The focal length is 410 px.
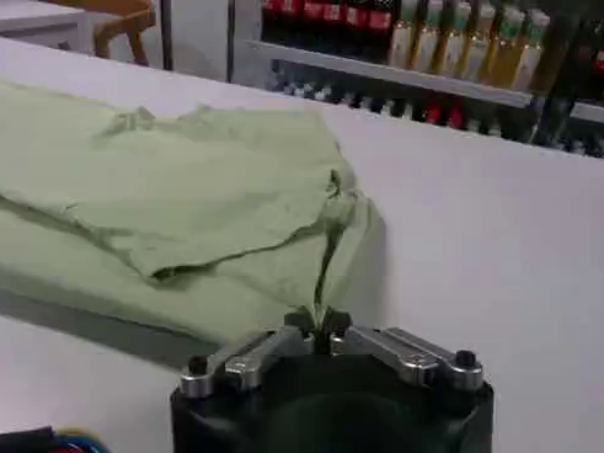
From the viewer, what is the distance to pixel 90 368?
212 mm

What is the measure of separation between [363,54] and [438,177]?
37.25 inches

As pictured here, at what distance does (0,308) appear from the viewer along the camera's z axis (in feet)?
0.788

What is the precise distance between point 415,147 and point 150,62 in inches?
76.96

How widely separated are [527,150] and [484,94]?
0.730 metres

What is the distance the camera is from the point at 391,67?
1239 mm

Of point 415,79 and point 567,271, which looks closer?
point 567,271

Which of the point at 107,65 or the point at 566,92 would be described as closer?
the point at 107,65

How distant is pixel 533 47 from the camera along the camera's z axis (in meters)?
1.139

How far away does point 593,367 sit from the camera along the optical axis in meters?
0.249

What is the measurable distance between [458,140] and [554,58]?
0.773 meters

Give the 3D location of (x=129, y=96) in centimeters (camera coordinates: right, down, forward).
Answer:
(-23.6, -17.7, 56.3)

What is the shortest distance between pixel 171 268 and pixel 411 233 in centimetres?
20.3

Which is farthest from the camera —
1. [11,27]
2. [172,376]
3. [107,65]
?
[11,27]

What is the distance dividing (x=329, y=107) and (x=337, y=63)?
72.7 cm

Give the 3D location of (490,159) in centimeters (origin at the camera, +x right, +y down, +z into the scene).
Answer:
(24.3, -8.6, 52.2)

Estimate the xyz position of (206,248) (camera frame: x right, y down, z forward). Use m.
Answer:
(-0.066, 0.015, 0.283)

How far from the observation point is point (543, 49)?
1145 mm

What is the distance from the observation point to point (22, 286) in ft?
0.826

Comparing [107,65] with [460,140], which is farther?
[107,65]

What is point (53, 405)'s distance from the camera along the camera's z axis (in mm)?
193

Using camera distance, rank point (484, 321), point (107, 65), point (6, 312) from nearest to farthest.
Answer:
1. point (6, 312)
2. point (484, 321)
3. point (107, 65)

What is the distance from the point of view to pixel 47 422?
18.6 centimetres
